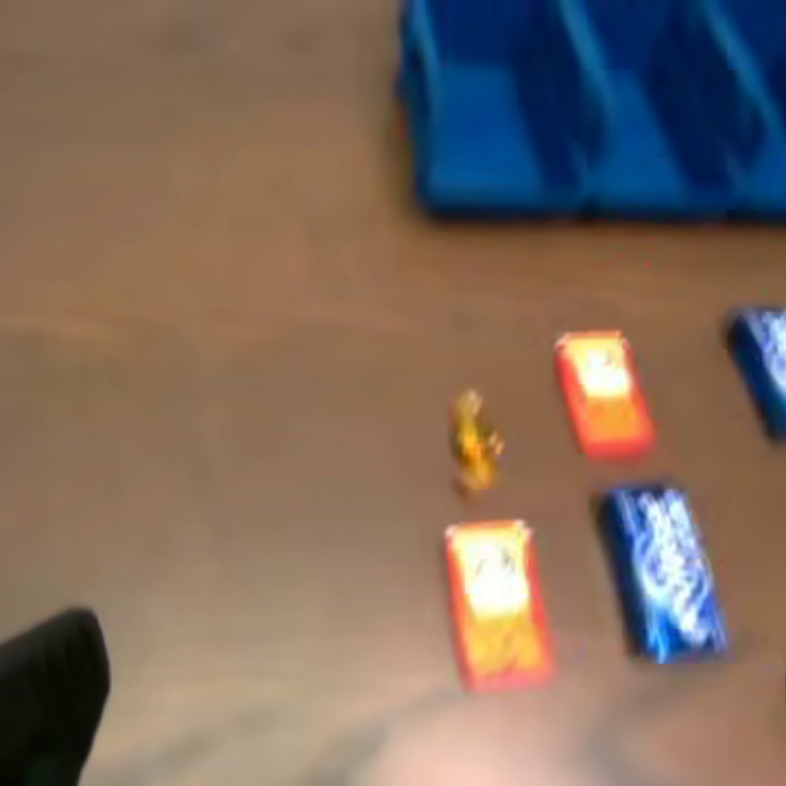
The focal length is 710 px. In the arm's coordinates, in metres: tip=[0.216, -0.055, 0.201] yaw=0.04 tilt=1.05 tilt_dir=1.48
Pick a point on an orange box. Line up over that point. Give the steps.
Orange box: at (498, 608)
Spot straight below the gripper: (338, 772)
Error right in the image ≈ 0.062 m
Error up in the image ≈ 0.068 m
Image right, in the arm's axes = (cos(yaw), sin(yaw)) = (cos(0.04), sin(0.04)) = (0.999, 0.040)
Image up, in the arm's axes = (-sin(yaw), cos(yaw)) = (-0.040, 0.999)
Move = error right × image right + error up × image up = 0.062 × (0.999, 0.040) + 0.068 × (-0.040, 0.999) = (0.059, 0.070) m
New position = tip + move = (0.216, -0.055) + (0.059, 0.070) = (0.275, 0.015) m
Distance to move = √(0.059² + 0.070²) = 0.092 m
Lined up already (within 0.02 m)? 0.092 ≥ 0.02, so no
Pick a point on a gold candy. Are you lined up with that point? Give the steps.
Gold candy: at (479, 444)
Spot straight below the gripper: (338, 772)
Error right in the image ≈ 0.052 m
Error up in the image ≈ 0.147 m
Image right, in the arm's axes = (cos(yaw), sin(yaw)) = (cos(0.04), sin(0.04)) = (0.999, 0.040)
Image up, in the arm's axes = (-sin(yaw), cos(yaw)) = (-0.040, 0.999)
Move = error right × image right + error up × image up = 0.052 × (0.999, 0.040) + 0.147 × (-0.040, 0.999) = (0.046, 0.149) m
New position = tip + move = (0.216, -0.055) + (0.046, 0.149) = (0.262, 0.094) m
Distance to move = √(0.046² + 0.149²) = 0.156 m
Lined up (within 0.02 m)? 0.156 ≥ 0.02, so no
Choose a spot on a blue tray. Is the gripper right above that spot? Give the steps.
Blue tray: at (566, 110)
Spot straight below the gripper: (338, 772)
Error right in the image ≈ 0.090 m
Error up in the image ≈ 0.346 m
Image right, in the arm's axes = (cos(yaw), sin(yaw)) = (cos(0.04), sin(0.04)) = (0.999, 0.040)
Image up, in the arm's axes = (-sin(yaw), cos(yaw)) = (-0.040, 0.999)
Move = error right × image right + error up × image up = 0.090 × (0.999, 0.040) + 0.346 × (-0.040, 0.999) = (0.076, 0.349) m
New position = tip + move = (0.216, -0.055) + (0.076, 0.349) = (0.292, 0.294) m
Distance to move = √(0.076² + 0.349²) = 0.357 m
Lined up (within 0.02 m)? 0.357 ≥ 0.02, so no
